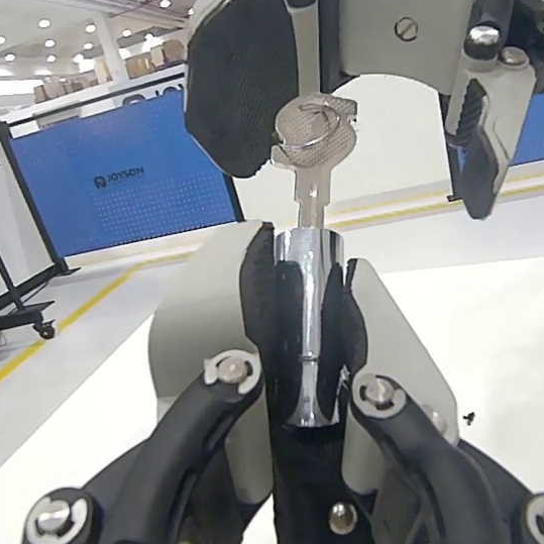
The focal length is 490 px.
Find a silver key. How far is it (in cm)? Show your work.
Position in the image: (316, 126)
Edge pixels: (271, 156), (338, 162)
Size in pixels = sqrt((338 - 271)^2 + (162 - 156)^2) = 67 px
Physical size ≈ 2.1 cm
Depth = focal length * physical size / size in pixels = 490 * 2.1 / 67 = 15.4 cm
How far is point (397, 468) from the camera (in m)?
0.081
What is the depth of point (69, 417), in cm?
48.7
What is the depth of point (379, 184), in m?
3.190
